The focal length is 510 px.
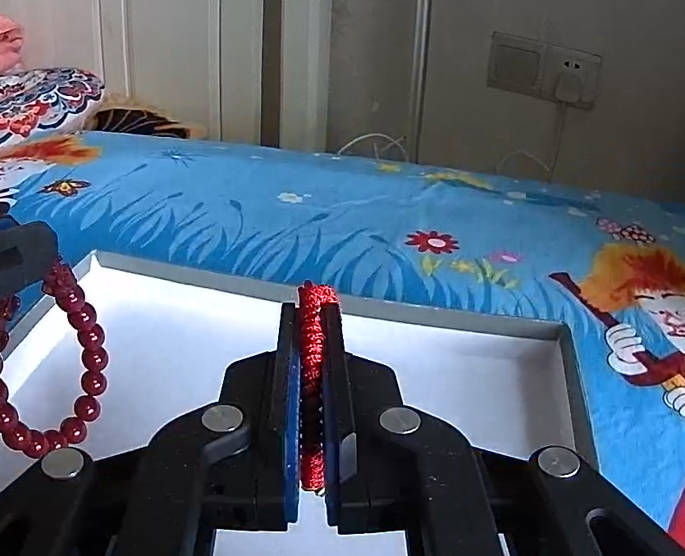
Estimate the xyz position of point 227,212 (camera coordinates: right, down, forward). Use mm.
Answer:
(-94, -53, 405)

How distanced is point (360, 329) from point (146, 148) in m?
0.324

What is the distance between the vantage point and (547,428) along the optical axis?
0.792ft

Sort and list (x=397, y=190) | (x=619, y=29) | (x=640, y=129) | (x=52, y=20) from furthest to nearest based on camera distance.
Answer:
(x=52, y=20) → (x=640, y=129) → (x=619, y=29) → (x=397, y=190)

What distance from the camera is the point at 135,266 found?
29.7 cm

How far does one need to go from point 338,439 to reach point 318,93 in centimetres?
78.5

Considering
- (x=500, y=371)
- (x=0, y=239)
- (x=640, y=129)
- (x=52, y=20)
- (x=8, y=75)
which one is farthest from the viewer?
(x=52, y=20)

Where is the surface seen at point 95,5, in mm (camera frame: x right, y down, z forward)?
(-520, -560, 858)

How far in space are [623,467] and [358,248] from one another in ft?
0.791

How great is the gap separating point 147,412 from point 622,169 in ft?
2.508

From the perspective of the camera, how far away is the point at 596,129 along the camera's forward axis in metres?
0.701

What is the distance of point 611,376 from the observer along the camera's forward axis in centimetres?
27.9

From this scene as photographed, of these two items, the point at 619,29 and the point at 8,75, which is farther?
the point at 8,75

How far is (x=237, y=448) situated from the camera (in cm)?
7.8

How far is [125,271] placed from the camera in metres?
0.300

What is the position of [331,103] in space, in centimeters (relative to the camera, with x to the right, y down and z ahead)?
(-1.7, -30.1, 84.2)

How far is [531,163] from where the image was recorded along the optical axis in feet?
2.531

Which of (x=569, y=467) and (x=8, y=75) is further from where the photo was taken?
(x=8, y=75)

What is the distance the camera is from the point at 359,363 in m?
0.103

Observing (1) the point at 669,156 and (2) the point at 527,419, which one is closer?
(2) the point at 527,419

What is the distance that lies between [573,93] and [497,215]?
0.403 m

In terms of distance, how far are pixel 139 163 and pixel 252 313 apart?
0.253 meters

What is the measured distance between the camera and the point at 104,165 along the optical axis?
444mm
